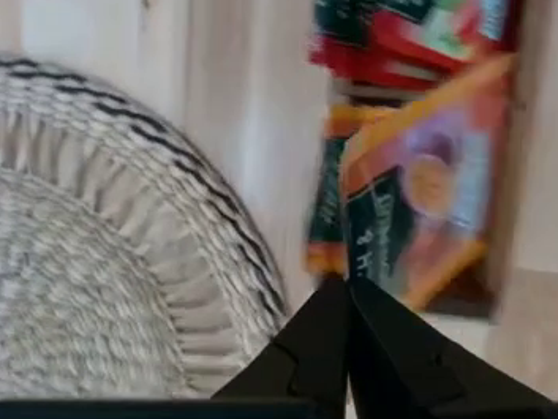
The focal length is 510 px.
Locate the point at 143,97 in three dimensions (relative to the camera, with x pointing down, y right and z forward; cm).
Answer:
(-5.9, -7.2, 27.4)

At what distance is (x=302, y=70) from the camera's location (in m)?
0.25

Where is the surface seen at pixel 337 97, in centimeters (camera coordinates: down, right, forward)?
(-4.2, 2.2, 19.3)

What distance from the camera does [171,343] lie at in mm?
290

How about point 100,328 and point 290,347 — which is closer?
point 290,347

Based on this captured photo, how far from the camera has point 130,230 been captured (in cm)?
28.4

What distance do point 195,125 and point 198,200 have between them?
0.127 ft

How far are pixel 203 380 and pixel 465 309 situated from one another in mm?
161

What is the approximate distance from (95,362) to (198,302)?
0.255 feet

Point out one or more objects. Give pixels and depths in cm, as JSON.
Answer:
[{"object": "held sachet", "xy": [416, 201], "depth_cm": 19.4}]

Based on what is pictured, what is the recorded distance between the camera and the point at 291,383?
63mm

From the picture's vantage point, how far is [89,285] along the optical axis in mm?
295

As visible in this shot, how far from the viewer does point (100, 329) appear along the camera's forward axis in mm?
299

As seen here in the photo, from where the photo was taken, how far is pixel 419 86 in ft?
0.62

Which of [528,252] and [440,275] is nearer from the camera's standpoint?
[440,275]

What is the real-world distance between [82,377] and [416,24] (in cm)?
26.7

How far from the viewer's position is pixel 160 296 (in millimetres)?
287

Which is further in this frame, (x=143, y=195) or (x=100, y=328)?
(x=100, y=328)
